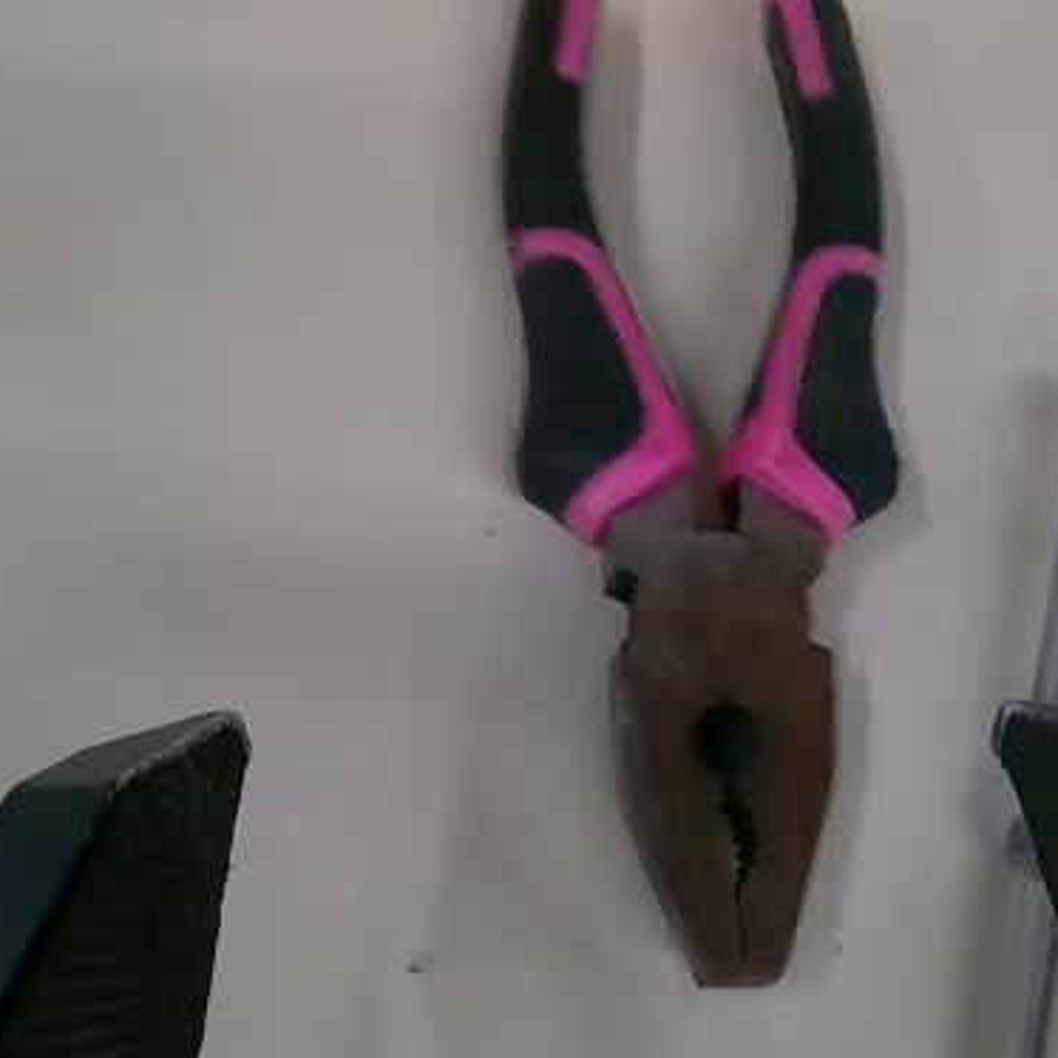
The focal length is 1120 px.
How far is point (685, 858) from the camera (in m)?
0.122
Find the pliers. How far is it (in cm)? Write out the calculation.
Position in the image: (716, 554)
Edge pixels: (521, 485), (898, 468)
Span in pixels = √((898 − 521)² + (485 − 468)²) = 377 px
Actual span ≈ 4.6 cm
Depth = focal length × actual span ÷ span in pixels = 1120 × 4.6 ÷ 377 = 13.7 cm
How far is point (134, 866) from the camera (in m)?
0.074
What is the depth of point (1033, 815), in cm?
9.8
